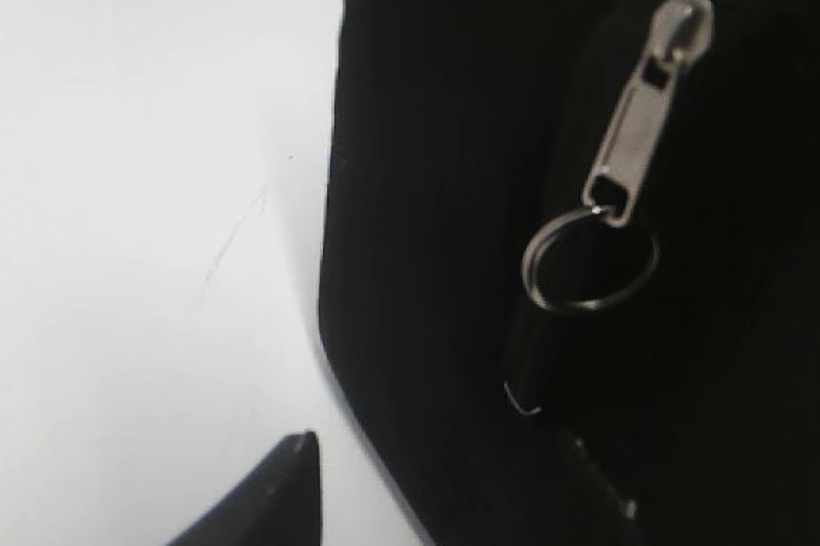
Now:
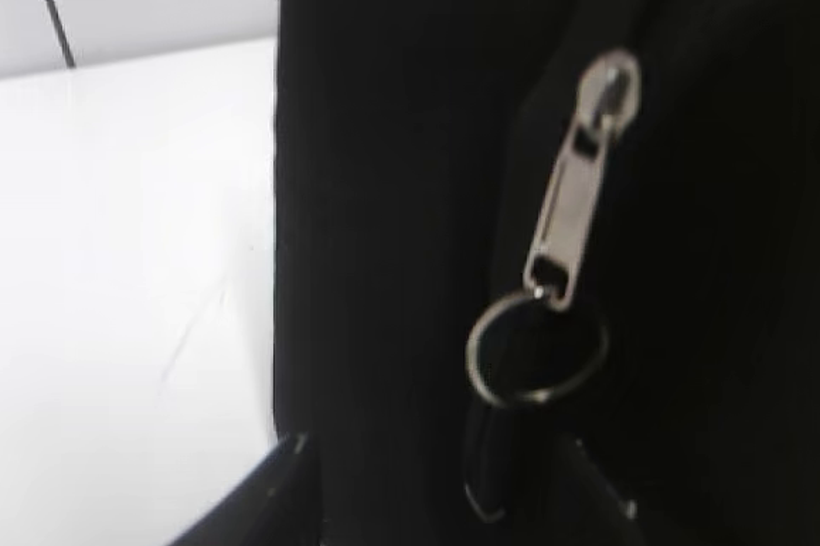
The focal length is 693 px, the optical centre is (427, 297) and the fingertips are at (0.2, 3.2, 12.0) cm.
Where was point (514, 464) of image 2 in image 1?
[556, 369]
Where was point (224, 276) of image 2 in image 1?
[265, 185]
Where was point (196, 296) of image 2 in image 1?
[238, 199]
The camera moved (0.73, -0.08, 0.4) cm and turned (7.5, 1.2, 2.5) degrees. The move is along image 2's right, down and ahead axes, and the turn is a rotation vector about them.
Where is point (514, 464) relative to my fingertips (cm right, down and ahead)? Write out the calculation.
In image 1: (556, 369)
Lens distortion: small
With the camera's turn undone = (556, 369) rotated by (-7.5, -1.2, -2.5) degrees = (549, 456)
Disparity in x = 549 - 514 = 35 px
Pixels from centre = 549 - 427 = 122 px
Depth = (focal length * move right - pixels from centre * move ahead) / disparity = (693 * 0.73 - 122 * 0.4) / 35 = (505.89 - 48.8) / 35 = 457.09 / 35 = 13.1 cm
Right of the camera = (x - centre x) * depth / focal length = (514 - 427) * 13.1 / 693 = 1.6 cm
Down from the camera = (y - centre y) * depth / focal length = (464 - 297) * 13.1 / 693 = 3.2 cm
Offset = (right, down, depth) - fingertips = (1.6, 3.2, 13.1) - (0.2, 3.2, 12.0) = (1.4, 0.0, 1.1) cm
Would the fingertips close on that exact spot? maybe
